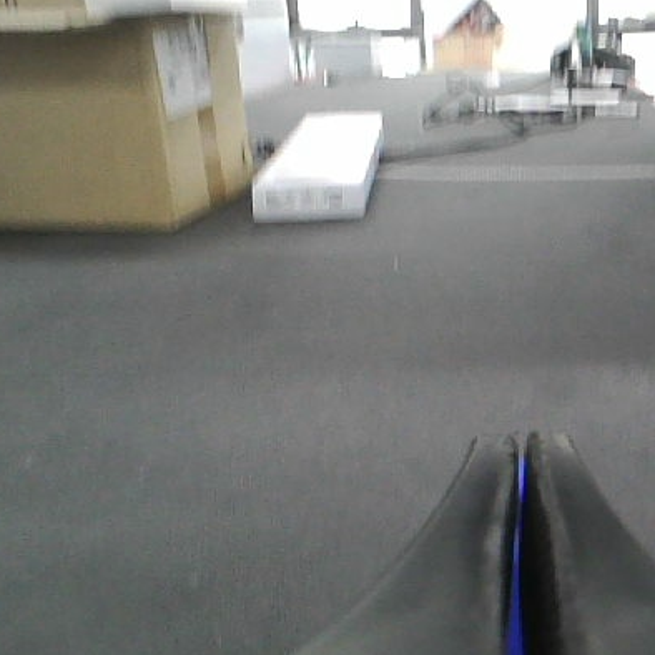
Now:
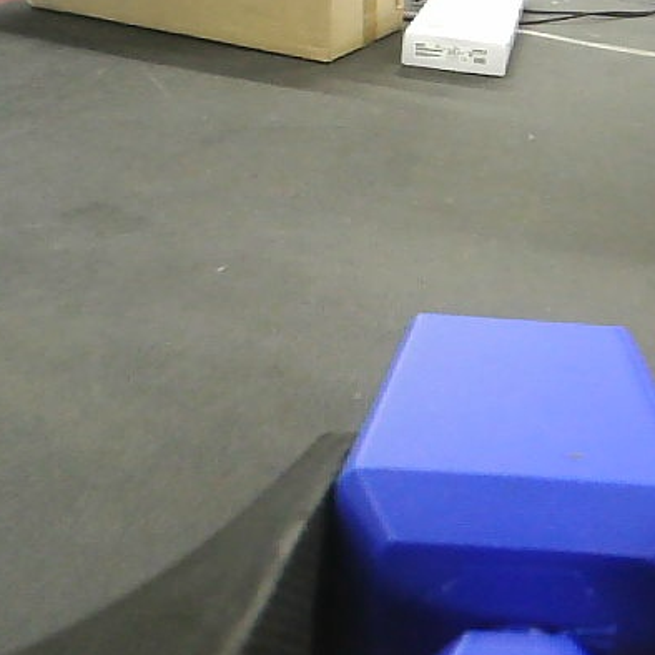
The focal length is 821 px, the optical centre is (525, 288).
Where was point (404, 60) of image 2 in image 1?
[256, 216]
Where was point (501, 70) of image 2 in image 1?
[360, 213]
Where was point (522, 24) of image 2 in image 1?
[380, 172]
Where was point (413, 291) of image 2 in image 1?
[266, 442]
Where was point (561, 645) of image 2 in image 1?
out of view
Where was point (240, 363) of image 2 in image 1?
[46, 565]
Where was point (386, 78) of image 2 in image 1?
[237, 236]
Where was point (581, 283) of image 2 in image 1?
[460, 399]
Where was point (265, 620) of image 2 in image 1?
on the gripper
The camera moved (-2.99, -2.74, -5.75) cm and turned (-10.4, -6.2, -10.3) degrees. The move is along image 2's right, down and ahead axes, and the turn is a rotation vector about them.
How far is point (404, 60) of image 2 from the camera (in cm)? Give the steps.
Match in image 1: (256, 216)
Lens distortion: small
Corrected for the turn = (256, 216) rotated by (10.4, 6.2, 10.3) degrees = (374, 26)
Shift in y = 26 − 60 = -34 px
Pixels from centre = 26 − 288 = -262 px
Depth = (focal length × move down − pixels from centre × move ahead) ÷ shift = (821 × (-2.74) − (-262) × (-5.75)) ÷ (-34) = (-2249.54 − 1506.5) ÷ (-34) = -3756.04 ÷ (-34) = 110.5 cm
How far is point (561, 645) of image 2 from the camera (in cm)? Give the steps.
Match in image 1: out of view, so can't triangulate
Depth by eye ≈ 9.3 cm
